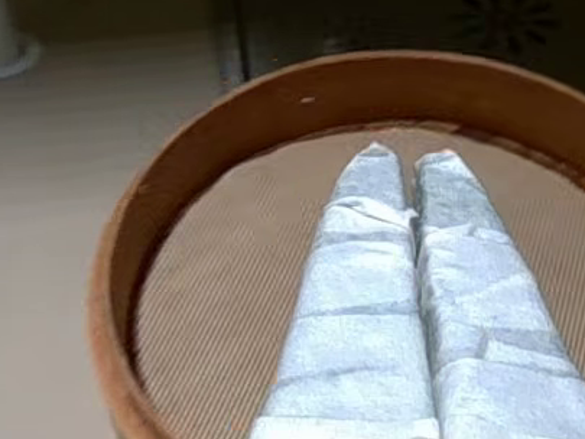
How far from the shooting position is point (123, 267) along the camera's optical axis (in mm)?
401

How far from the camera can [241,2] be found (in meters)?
0.686

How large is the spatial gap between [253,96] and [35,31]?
11.02 inches

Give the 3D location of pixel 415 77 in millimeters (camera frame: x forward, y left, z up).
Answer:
(472, -63, 72)

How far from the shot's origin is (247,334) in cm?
39.9

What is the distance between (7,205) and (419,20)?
1.017ft

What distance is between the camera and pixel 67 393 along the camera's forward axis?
1.623ft

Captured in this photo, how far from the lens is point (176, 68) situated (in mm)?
644

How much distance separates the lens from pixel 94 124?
0.614 meters

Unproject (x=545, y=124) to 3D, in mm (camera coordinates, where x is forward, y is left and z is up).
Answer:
(462, -126, 47)

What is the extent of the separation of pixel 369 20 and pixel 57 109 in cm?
22.6

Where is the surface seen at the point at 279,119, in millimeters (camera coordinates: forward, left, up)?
(472, 6, 51)

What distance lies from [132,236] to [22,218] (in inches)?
7.30

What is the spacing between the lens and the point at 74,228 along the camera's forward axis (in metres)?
0.562

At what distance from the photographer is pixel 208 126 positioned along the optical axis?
1.463 ft

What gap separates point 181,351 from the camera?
39.3cm

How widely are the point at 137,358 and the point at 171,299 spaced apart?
1.30 inches

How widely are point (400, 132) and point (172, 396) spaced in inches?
7.41
